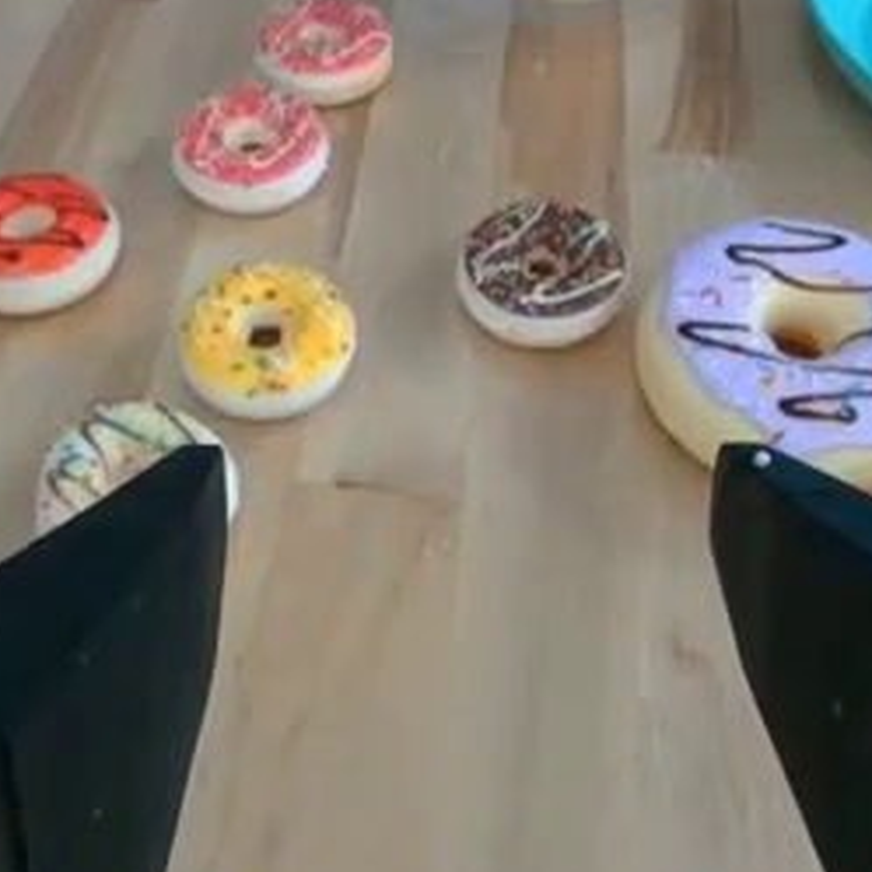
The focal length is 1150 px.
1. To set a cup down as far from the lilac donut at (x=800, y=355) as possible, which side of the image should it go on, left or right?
left
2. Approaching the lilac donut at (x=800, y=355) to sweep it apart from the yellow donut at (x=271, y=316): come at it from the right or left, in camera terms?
left
